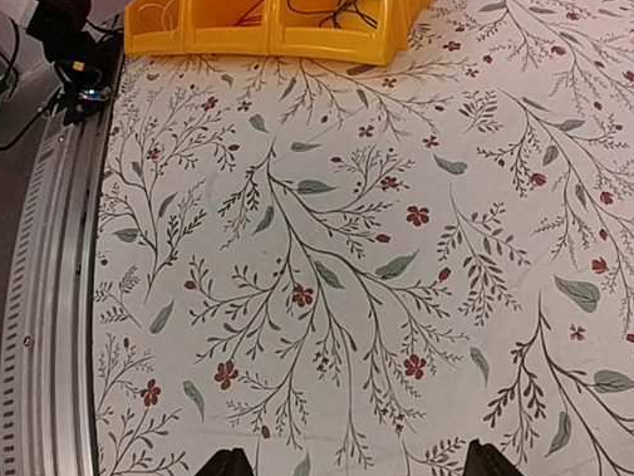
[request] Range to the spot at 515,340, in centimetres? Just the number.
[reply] 22.9
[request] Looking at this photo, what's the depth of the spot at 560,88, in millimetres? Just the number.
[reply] 312
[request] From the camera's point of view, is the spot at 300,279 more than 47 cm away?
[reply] nope
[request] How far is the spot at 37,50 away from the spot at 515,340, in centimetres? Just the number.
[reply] 89.5
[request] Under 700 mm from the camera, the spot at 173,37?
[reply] yep
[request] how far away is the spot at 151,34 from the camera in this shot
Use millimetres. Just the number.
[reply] 460
